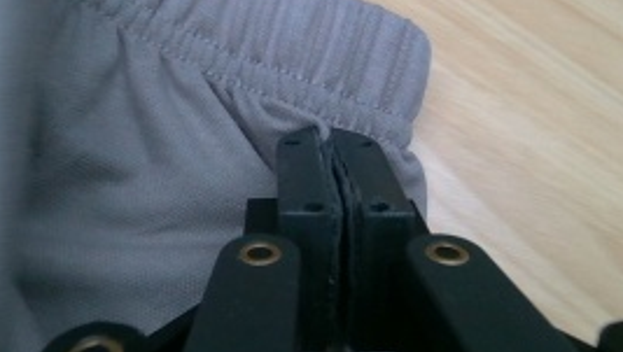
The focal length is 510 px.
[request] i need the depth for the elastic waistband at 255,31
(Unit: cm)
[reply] 10.8 cm
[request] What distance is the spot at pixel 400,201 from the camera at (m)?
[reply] 0.080 m
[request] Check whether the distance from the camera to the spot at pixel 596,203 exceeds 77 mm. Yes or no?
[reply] yes
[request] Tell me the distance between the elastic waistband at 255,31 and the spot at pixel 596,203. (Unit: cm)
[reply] 10.2 cm
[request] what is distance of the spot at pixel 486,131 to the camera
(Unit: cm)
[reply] 13.7 cm
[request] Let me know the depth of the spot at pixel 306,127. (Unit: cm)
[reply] 10.6 cm
